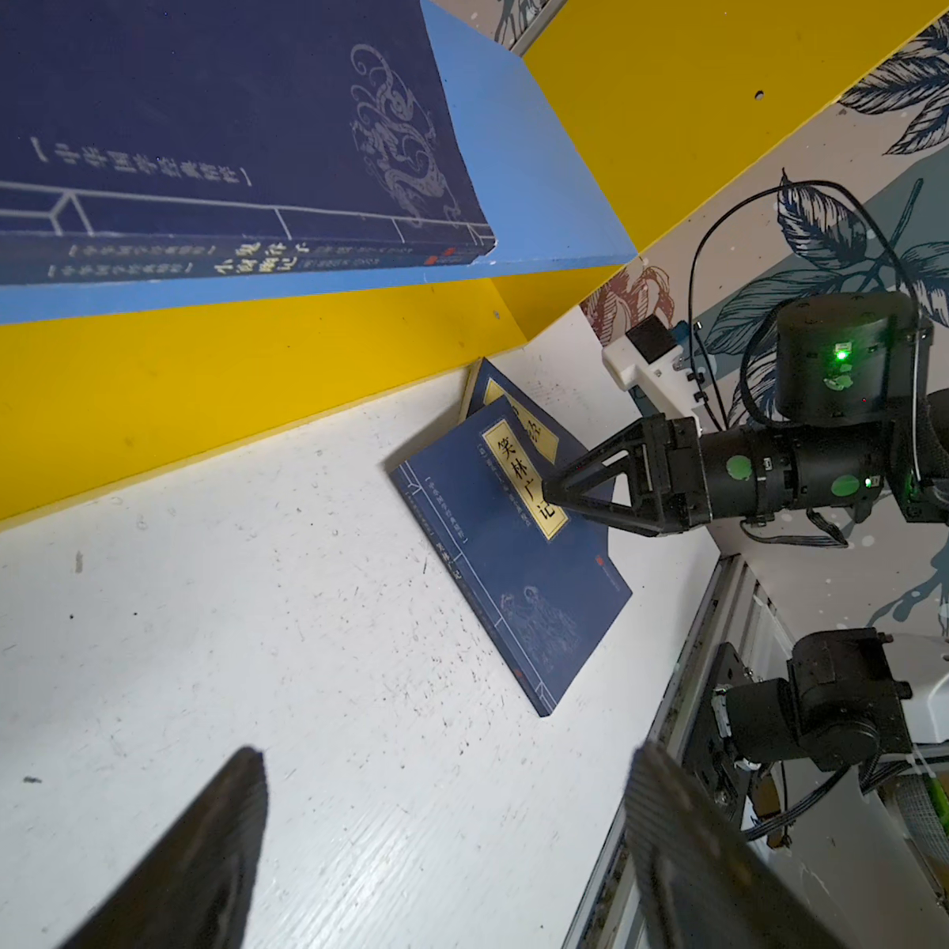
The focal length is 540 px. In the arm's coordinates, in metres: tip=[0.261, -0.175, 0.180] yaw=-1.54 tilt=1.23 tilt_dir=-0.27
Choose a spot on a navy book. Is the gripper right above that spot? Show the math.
Navy book: pixel (198, 140)
Where the gripper would land: (144, 845)
Offset right in the image ≈ -0.075 m, after correcting for the viewing angle (in raw pixels, the point is right of the landing spot)
Offset up in the image ≈ 0.121 m
Image right, in the arm's axes = (cos(yaw), sin(yaw)) = (cos(-1.54), sin(-1.54)) = (0.031, -1.000)
Image up, in the arm's axes = (-sin(yaw), cos(yaw)) = (1.000, 0.031)
Move = offset right · image right + offset up · image up = -0.075 · (0.031, -1.000) + 0.121 · (1.000, 0.031) = (0.119, 0.079) m
Goal = tip + move = (0.261, -0.175) + (0.119, 0.079) = (0.380, -0.096) m
Distance to move = √(0.119² + 0.079²) = 0.143 m
Lined up (within 0.02 m)? 0.143 ≥ 0.02, so no
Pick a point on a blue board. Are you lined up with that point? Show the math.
Blue board: pixel (556, 225)
Where the gripper would land: (144, 845)
Offset right in the image ≈ 0.115 m
Offset up in the image ≈ 0.317 m
Image right, in the arm's axes = (cos(yaw), sin(yaw)) = (cos(-1.54), sin(-1.54)) = (0.031, -1.000)
Image up, in the arm's axes = (-sin(yaw), cos(yaw)) = (1.000, 0.031)
Move = offset right · image right + offset up · image up = 0.115 · (0.031, -1.000) + 0.317 · (1.000, 0.031) = (0.321, -0.105) m
Goal = tip + move = (0.261, -0.175) + (0.321, -0.105) = (0.582, -0.280) m
Distance to move = √(0.321² + (-0.105)²) = 0.338 m
Lined up (within 0.02 m)? 0.338 ≥ 0.02, so no
